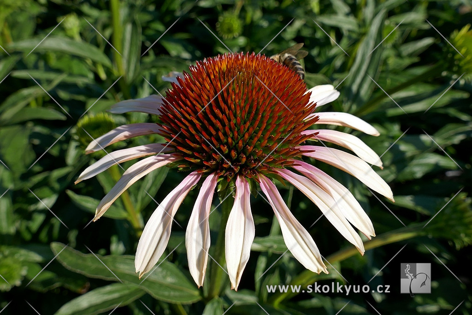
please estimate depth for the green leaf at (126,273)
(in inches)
It's 6.8 in away.
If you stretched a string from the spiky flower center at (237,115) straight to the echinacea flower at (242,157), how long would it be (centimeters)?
Just about 1.3 cm.
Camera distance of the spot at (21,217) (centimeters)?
Close to 22.1 cm.
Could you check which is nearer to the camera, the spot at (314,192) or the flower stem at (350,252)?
The spot at (314,192) is in front.
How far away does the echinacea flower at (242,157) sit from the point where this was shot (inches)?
The depth is 5.7 in.
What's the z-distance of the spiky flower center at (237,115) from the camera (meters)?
That's 0.147 m.
